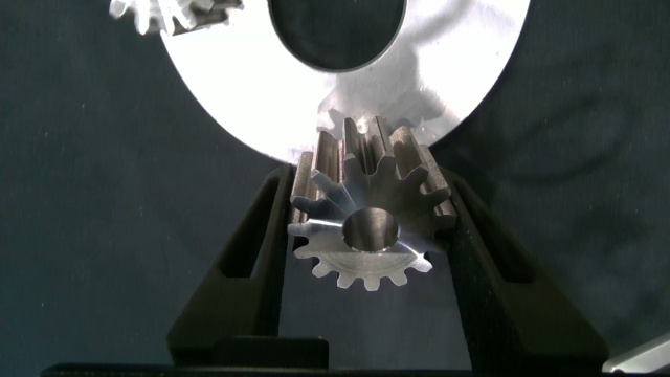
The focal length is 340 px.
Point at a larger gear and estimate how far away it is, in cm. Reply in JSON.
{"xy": [366, 226], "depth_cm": 10.2}
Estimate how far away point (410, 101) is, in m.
0.140
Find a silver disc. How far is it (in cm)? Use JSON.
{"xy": [345, 105], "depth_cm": 14.1}
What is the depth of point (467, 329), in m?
0.093
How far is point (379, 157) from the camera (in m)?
0.092
